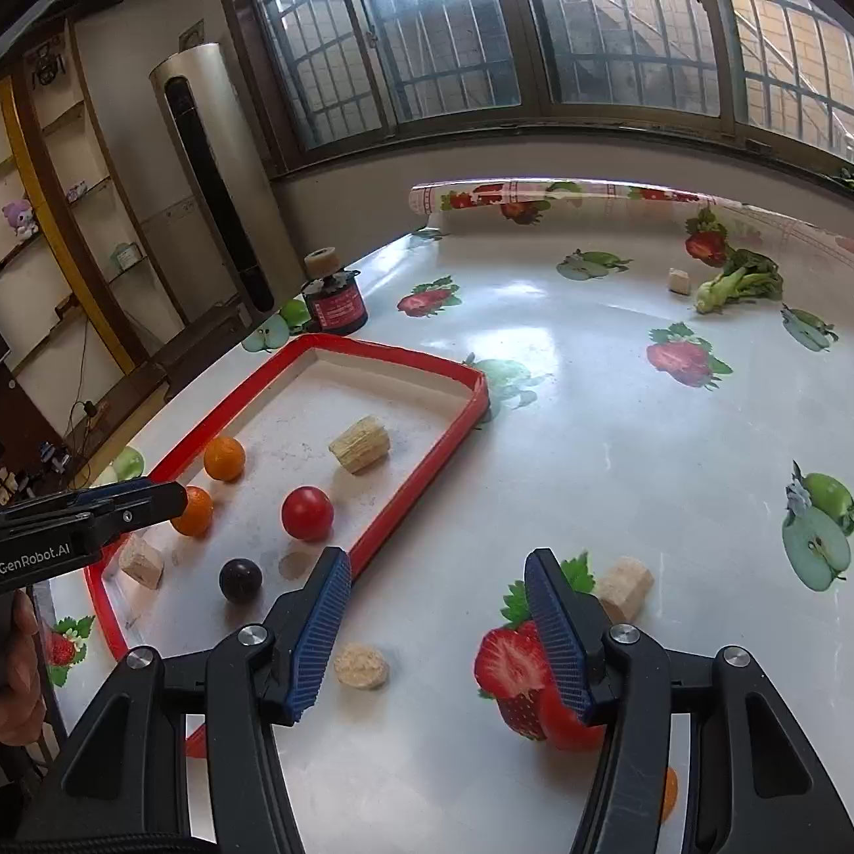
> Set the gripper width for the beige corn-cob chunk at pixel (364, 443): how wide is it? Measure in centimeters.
3.5 centimeters
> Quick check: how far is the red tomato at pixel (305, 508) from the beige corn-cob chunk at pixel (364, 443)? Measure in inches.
2.2 inches
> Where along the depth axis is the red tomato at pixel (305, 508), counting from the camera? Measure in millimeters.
224 millimeters
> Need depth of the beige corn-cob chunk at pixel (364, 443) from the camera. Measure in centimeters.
25.3 centimeters
